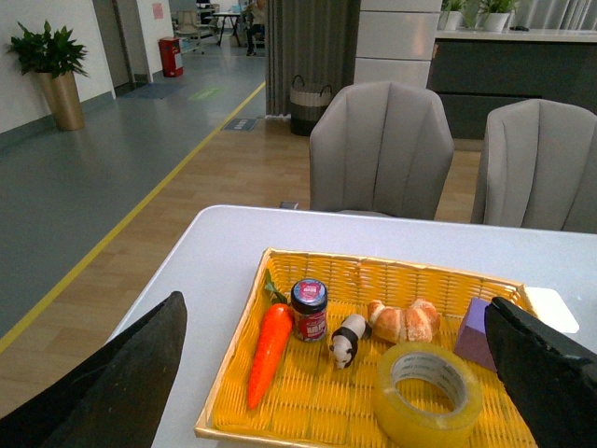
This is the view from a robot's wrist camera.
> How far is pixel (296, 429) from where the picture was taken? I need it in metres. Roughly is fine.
0.41 metres.
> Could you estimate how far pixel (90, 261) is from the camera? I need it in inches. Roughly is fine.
73 inches.
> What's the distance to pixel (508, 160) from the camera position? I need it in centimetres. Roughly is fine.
96 centimetres.
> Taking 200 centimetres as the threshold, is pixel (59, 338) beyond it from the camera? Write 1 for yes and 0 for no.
0
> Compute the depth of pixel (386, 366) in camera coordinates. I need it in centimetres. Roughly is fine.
42 centimetres.
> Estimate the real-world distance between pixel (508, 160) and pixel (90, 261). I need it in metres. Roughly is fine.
1.86 metres.
